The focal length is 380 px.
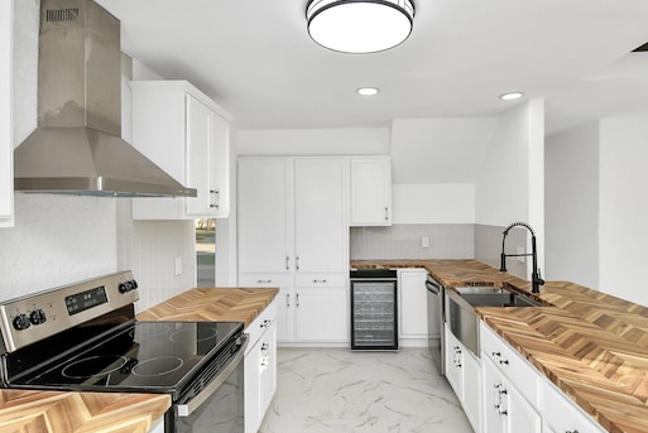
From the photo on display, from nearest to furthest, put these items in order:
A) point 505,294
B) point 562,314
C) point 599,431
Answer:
point 599,431, point 562,314, point 505,294

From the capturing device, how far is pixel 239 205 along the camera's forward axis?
413 centimetres

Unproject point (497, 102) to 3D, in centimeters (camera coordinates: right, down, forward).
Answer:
(142, -93, 306)

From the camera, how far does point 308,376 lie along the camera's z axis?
3388 mm

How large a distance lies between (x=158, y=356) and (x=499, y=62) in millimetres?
2340

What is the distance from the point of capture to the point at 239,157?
13.7 ft

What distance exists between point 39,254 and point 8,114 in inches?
27.2

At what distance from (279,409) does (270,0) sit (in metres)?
2.64

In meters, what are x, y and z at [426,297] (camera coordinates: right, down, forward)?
(1.08, 0.84, 3.94)

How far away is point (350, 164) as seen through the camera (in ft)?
13.3

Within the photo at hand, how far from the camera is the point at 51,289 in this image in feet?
5.20

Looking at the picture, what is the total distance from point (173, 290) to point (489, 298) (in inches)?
92.6

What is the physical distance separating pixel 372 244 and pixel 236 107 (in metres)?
2.18

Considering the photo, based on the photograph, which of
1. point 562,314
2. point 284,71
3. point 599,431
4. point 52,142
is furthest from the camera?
point 284,71

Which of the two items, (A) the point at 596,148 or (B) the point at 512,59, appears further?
(A) the point at 596,148

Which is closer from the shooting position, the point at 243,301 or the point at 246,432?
the point at 246,432

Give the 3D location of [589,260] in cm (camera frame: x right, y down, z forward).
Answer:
(261, 43, 361)

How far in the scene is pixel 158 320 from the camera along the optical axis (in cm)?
214

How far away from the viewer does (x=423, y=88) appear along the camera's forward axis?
273 cm

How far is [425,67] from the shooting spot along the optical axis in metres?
2.31

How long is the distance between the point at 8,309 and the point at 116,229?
731 millimetres

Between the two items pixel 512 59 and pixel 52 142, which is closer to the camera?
pixel 52 142

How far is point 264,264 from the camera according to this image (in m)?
4.10
